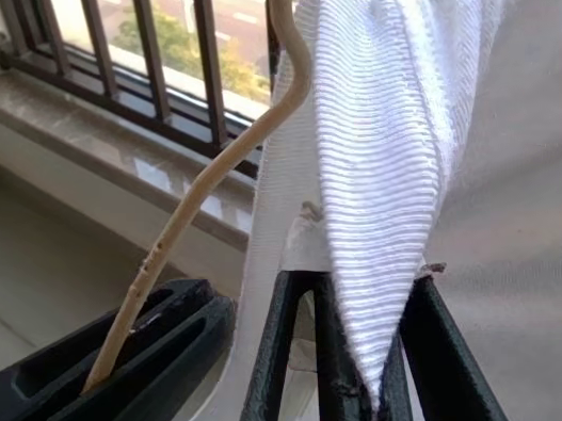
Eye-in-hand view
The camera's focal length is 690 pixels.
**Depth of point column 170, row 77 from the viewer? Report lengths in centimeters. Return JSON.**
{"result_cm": 128.5}

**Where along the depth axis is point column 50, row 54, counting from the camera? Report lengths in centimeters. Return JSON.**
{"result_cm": 144.8}

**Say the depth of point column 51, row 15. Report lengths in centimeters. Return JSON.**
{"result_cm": 139.0}

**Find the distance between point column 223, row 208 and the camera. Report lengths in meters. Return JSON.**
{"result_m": 1.091}

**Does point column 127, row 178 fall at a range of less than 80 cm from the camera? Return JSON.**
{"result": false}

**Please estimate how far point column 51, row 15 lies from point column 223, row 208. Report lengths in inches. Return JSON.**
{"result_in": 23.7}

